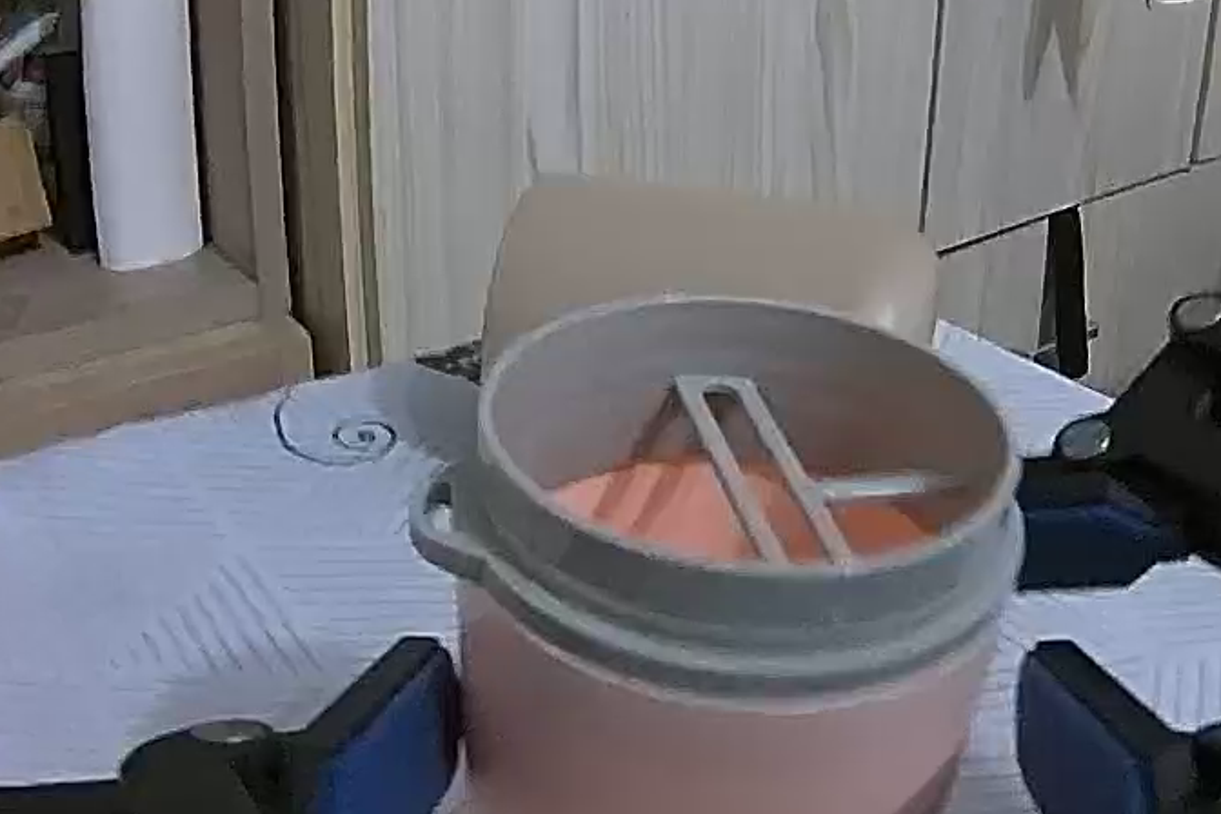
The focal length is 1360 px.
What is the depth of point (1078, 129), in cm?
96.8
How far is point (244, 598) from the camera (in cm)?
29.4
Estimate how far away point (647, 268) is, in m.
0.32
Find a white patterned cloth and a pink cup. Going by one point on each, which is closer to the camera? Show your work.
White patterned cloth: pixel (75, 602), depth ≈ 28.3 cm
Pink cup: pixel (711, 716), depth ≈ 11.5 cm
Depths: 11.5 < 28.3
Closer: pink cup
